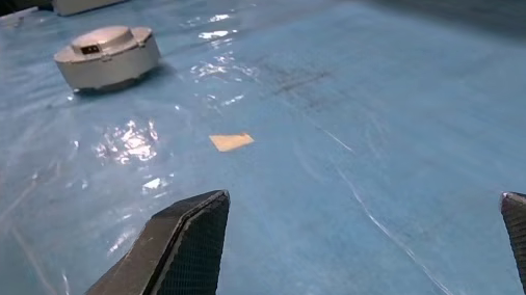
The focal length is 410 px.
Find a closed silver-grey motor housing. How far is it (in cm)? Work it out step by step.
Location: (106, 57)
Edge pixels: (60, 71), (155, 42)
Size in the image = sqrt((155 - 60)^2 + (71 - 42)^2) = 99 px
Physical size: about 9.0 cm
Depth = focal length * physical size / size in the image = 410 * 9.0 / 99 = 37.3 cm
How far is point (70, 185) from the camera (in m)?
0.269
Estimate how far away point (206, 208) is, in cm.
8.8
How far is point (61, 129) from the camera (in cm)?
34.4
